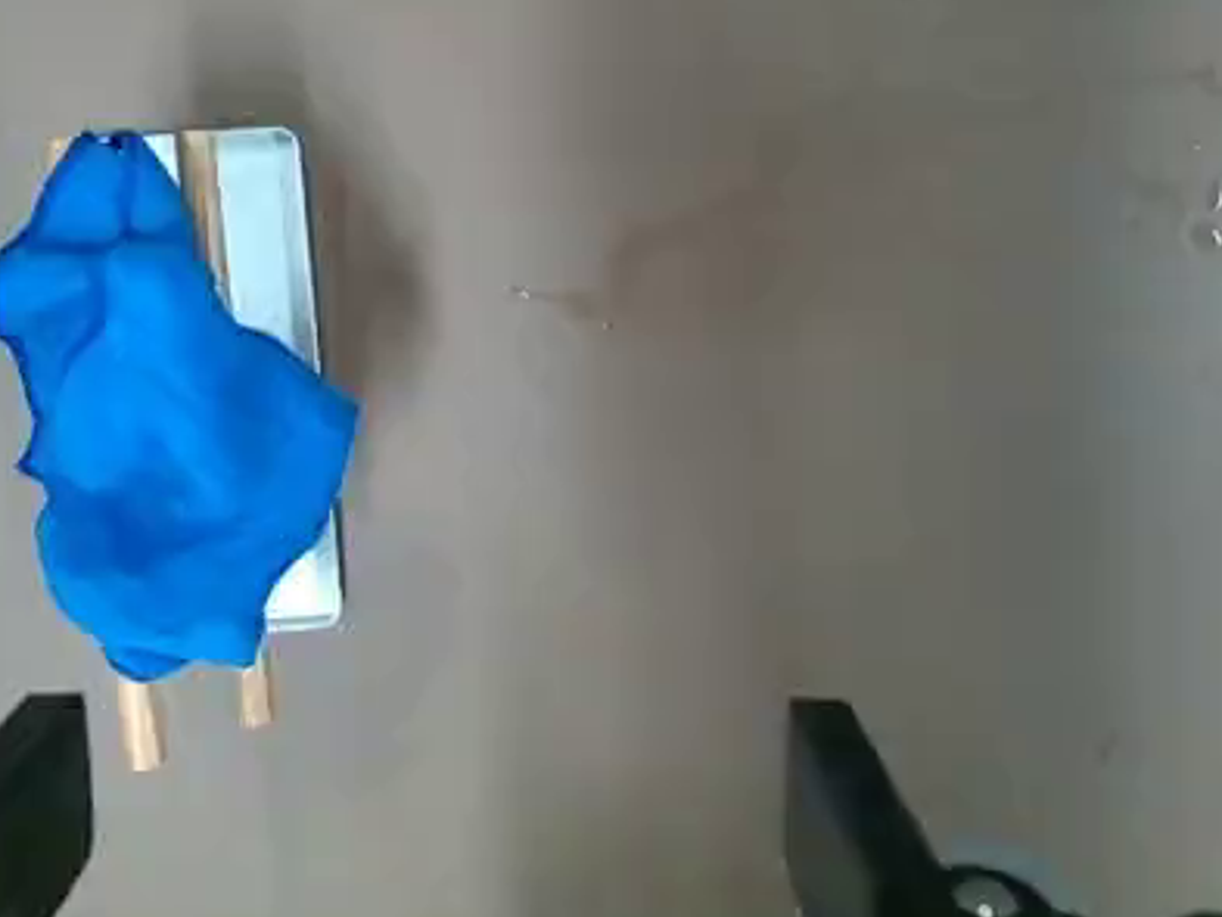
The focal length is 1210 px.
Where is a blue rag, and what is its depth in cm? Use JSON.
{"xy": [188, 449], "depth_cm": 41.6}
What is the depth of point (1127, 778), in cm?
62.7
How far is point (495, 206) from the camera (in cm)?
56.5
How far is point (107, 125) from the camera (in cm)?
55.1
